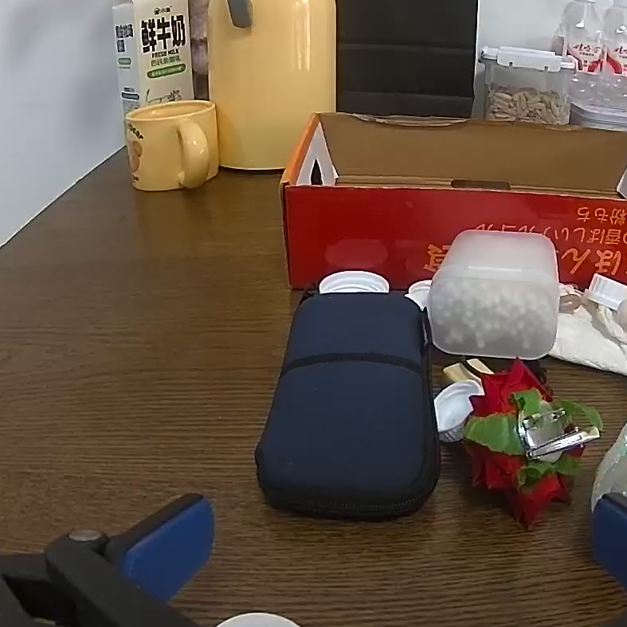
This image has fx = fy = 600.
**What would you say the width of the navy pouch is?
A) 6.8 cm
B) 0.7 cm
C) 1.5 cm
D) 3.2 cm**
A) 6.8 cm

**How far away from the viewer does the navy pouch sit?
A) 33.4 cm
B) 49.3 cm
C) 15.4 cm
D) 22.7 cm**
D) 22.7 cm

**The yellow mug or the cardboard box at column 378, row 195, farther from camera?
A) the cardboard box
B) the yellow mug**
B) the yellow mug

